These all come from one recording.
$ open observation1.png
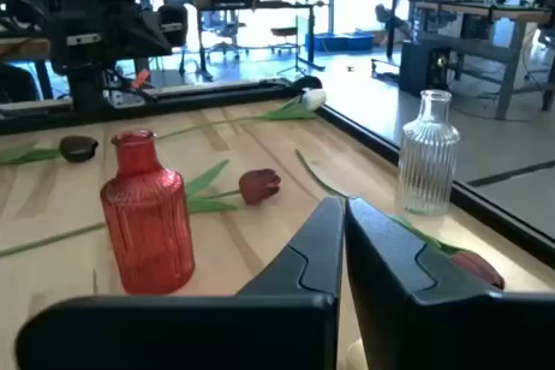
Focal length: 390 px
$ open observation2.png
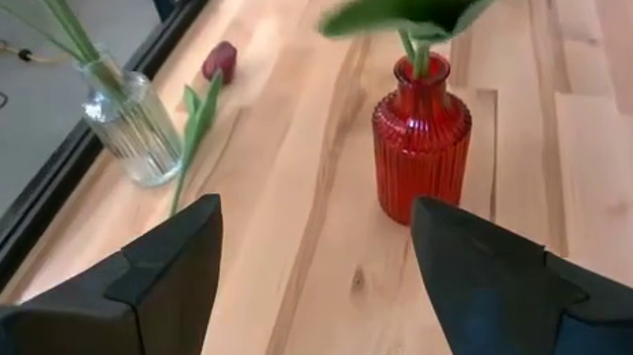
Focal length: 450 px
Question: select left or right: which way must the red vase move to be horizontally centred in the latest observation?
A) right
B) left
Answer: B)

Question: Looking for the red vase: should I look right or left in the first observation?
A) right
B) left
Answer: B)

